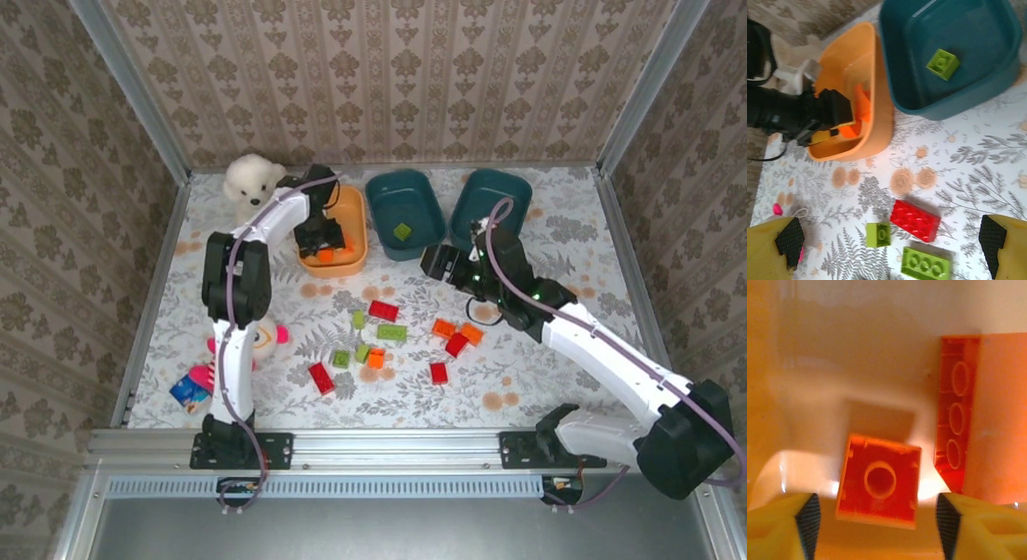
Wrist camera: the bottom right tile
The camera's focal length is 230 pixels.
Question: Give the straight-line distance between the longer orange brick located at x=988, y=434 and the tool tip. No need to be exact. Write numbers in words.
Answer: Two inches.

Question: how far away is the small orange brick located at x=879, y=481 from the camera in this shot
No need to be exact. Write numbers in words.
Answer: Four inches.

